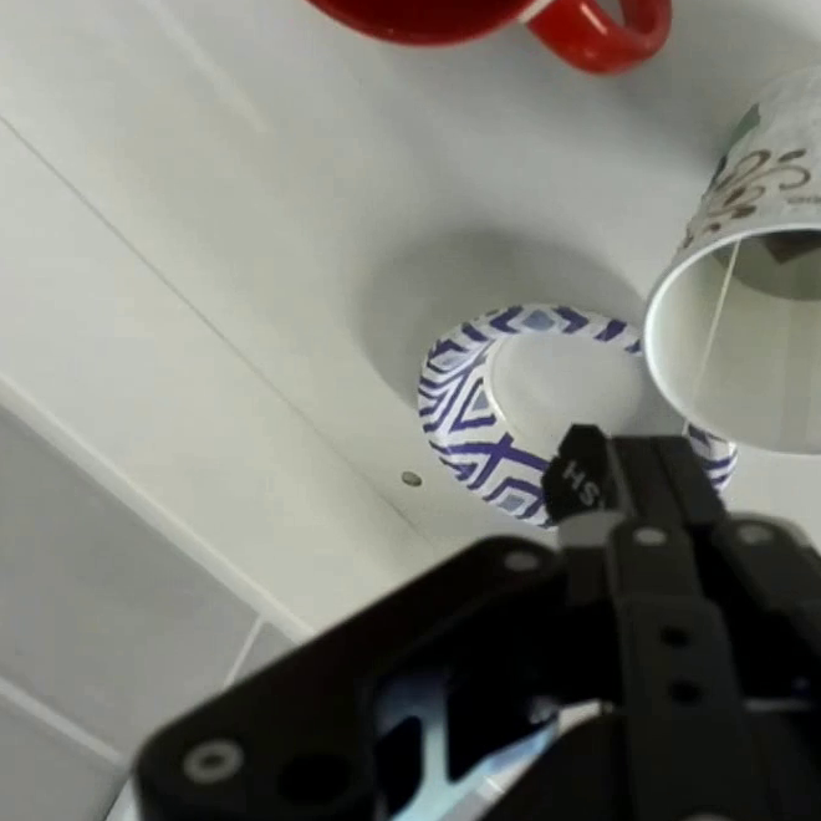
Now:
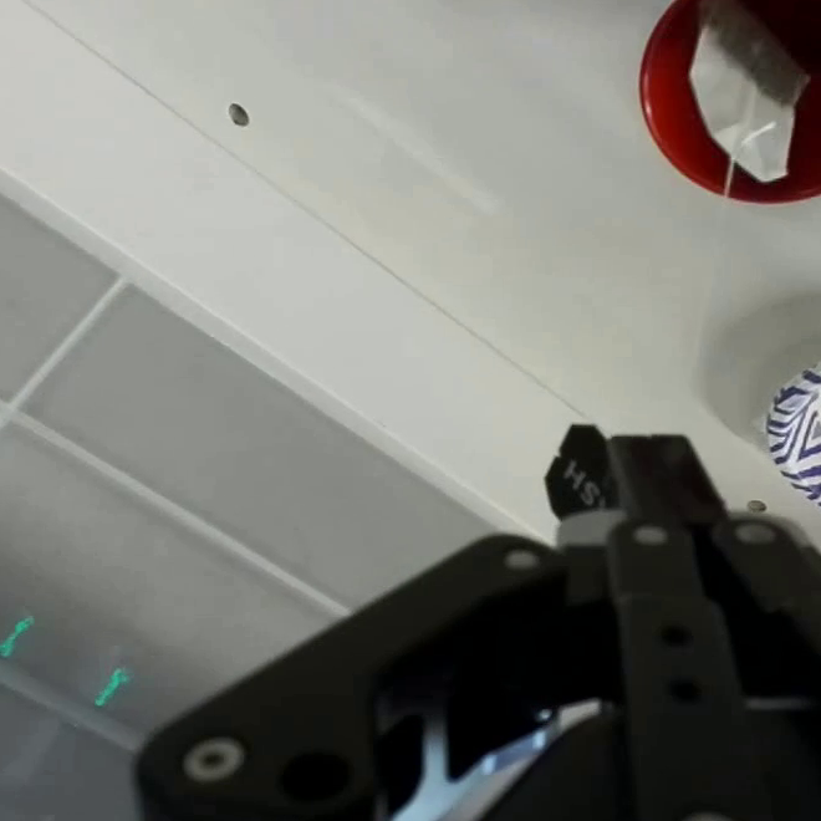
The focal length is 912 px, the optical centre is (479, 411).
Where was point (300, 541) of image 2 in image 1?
out of view
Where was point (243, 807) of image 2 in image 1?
on the gripper
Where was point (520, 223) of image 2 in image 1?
[144, 56]
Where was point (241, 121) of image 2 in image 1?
out of view
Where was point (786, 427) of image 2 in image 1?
[439, 389]
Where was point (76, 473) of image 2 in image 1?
out of view
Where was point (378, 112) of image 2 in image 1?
out of view
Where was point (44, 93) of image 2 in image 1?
out of view
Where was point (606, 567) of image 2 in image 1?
on the gripper
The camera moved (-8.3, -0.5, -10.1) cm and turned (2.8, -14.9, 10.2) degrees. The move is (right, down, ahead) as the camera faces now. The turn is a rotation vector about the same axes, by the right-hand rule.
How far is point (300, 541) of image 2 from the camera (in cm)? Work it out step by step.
In image 1: out of view, so can't triangulate
Depth ≈ 49.0 cm
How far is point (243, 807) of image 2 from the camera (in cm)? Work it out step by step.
In image 1: it moves with the camera, so can't triangulate
Depth ≈ 8.2 cm
